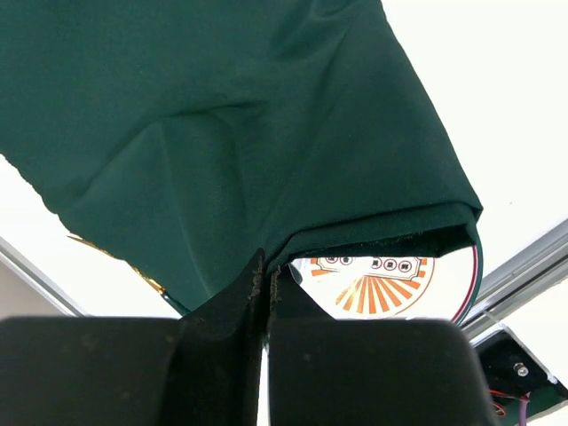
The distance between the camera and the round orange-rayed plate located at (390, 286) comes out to 34.3 centimetres.
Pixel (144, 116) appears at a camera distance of 30.2 centimetres.
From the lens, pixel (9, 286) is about 39.6 centimetres away.
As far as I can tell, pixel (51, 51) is 29.6 centimetres from the camera.
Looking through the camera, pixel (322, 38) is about 26.2 centimetres away.
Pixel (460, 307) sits 33.5 centimetres from the camera.
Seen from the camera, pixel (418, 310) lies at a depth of 34.9 centimetres.
